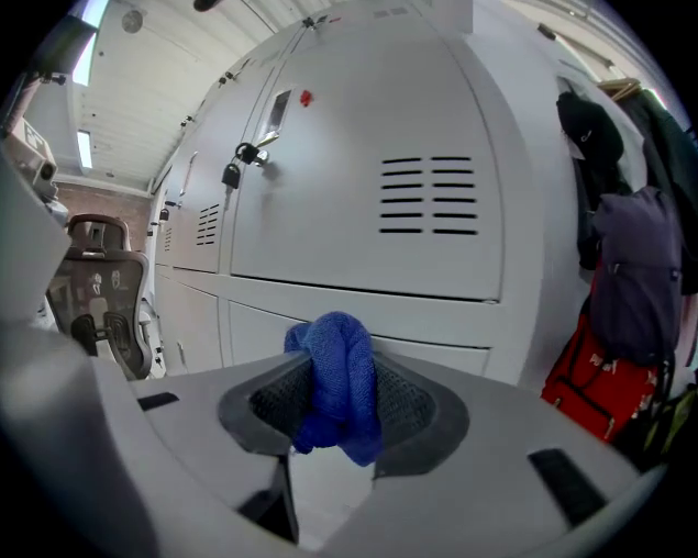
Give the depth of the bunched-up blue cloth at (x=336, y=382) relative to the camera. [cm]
9.0

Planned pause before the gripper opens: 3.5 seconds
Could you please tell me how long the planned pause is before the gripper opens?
The planned pause is 3.5 seconds.

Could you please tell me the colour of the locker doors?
Light grey or white

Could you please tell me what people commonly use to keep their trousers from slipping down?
A belt

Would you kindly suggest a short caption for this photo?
Gripper holding a cloth by lockers

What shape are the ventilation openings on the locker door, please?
Thin horizontal slots

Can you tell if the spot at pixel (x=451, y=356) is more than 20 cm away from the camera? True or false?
False.

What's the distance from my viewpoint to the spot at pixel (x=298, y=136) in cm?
14.6

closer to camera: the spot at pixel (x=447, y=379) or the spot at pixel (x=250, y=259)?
spot at pixel (x=447, y=379)

